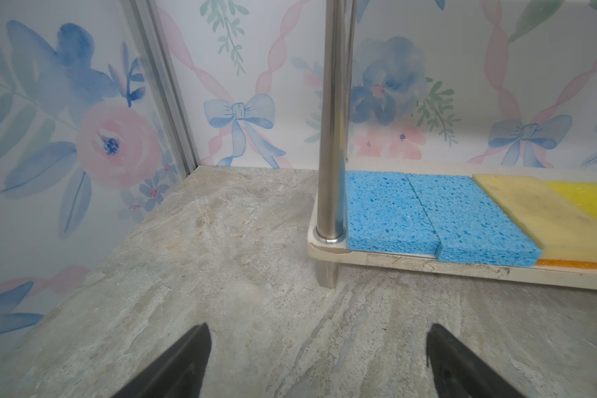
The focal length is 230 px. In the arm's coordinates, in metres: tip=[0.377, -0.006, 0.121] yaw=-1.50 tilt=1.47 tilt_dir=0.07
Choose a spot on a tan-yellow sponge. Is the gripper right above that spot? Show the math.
Tan-yellow sponge: pixel (570, 237)
Spot straight below the gripper: below the picture
Gap right in the picture ~ 0.206 m
Gap up in the picture ~ 0.087 m
Picture right, in the arm's axes = (cos(yaw), sin(yaw)) = (cos(-1.50), sin(-1.50)) = (0.071, -0.997)
Picture up, in the arm's axes = (-sin(yaw), cos(yaw)) = (0.997, 0.071)
Move = gap right * picture right + gap up * picture up = 0.206 * (0.071, -0.997) + 0.087 * (0.997, 0.071) = (0.101, -0.199) m
Target = tip + move = (0.377, -0.006) + (0.101, -0.199) = (0.478, -0.205) m
Distance to move = sqrt(0.101**2 + (-0.199)**2) = 0.223 m
Lined up (within 0.02 m)? 0.223 >= 0.02, so no
